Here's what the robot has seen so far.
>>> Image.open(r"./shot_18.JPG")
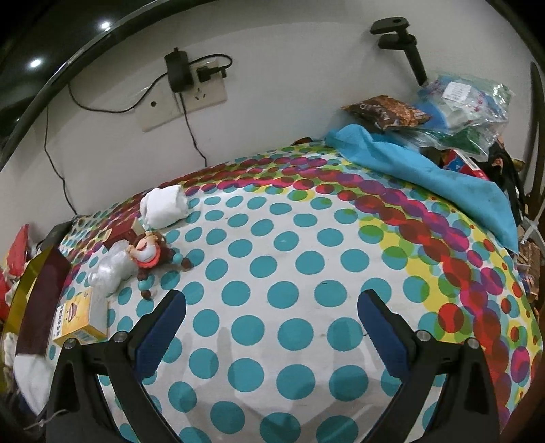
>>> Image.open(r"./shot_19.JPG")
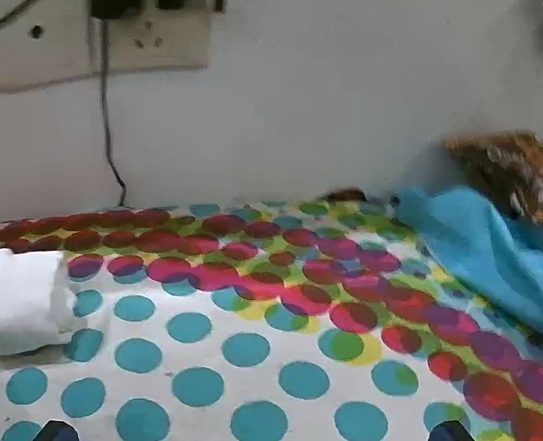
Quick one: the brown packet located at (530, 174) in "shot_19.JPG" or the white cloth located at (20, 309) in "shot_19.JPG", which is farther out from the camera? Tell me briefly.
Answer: Looks like the brown packet.
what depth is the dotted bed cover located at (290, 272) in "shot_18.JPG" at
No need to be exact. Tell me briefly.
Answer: 17 cm.
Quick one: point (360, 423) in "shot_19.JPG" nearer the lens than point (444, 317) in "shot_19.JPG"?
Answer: yes
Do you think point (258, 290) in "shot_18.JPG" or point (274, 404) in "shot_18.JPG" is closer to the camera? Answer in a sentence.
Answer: Point (274, 404) in "shot_18.JPG" is closest.
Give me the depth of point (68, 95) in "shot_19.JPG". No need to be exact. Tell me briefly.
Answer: 29 cm from the camera.
